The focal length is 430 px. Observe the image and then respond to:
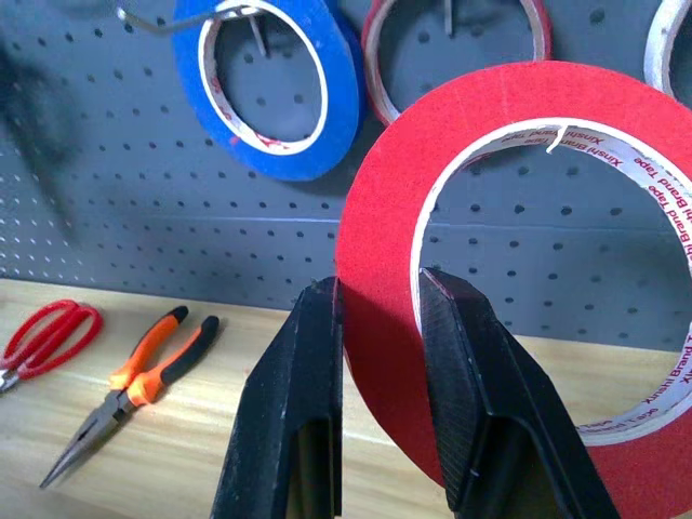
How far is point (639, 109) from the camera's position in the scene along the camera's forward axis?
3.97 inches

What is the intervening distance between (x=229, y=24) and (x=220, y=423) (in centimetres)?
25.5

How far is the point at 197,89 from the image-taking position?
0.247m

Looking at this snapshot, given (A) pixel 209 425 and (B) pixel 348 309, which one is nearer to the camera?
(B) pixel 348 309

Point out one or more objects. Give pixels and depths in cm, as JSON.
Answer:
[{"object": "orange-and-black pliers", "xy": [142, 378], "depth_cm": 32.3}, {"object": "red-handled scissors", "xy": [43, 336], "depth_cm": 40.1}]

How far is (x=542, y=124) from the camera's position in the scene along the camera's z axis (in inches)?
4.03

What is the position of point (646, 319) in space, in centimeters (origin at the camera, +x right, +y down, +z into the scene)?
(19.5, 4.0, 26.8)

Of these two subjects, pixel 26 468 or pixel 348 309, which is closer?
pixel 348 309

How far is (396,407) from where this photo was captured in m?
0.093

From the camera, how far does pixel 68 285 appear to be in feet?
1.555

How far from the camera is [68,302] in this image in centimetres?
42.6

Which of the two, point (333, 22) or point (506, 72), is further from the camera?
point (333, 22)

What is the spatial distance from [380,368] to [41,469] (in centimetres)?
33.1

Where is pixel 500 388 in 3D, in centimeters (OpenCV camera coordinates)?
(2.4, 2.0, 6.3)

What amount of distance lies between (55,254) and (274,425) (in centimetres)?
47.5

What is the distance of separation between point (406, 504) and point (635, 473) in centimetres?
17.0

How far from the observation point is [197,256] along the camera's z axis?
37.0 centimetres

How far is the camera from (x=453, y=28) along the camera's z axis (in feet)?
0.647
